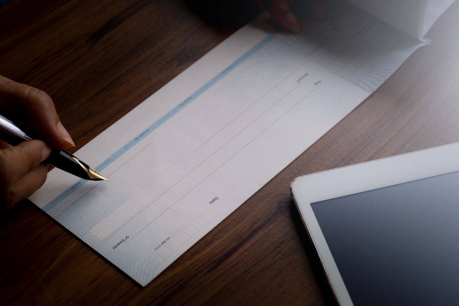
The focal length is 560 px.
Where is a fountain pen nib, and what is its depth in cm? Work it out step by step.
Position in the image: (91, 171)
Edges: (73, 158), (108, 180)
Apparent size = sqrt((108 - 73)**2 + (180 - 158)**2) = 41 px
Actual size ~ 2.2 cm
Depth = focal length * actual size / apparent size = 560 * 2.2 / 41 = 30.0 cm
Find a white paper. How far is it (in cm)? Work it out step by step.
Position in the image: (218, 137)
Edges: (72, 231), (386, 25)
Apparent size = sqrt((386 - 72)**2 + (231 - 25)**2) = 376 px
Actual size ~ 21.0 cm
Depth = focal length * actual size / apparent size = 560 * 21.0 / 376 = 31.3 cm
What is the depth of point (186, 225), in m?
0.285
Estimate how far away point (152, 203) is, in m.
0.292
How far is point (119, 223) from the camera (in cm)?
28.7
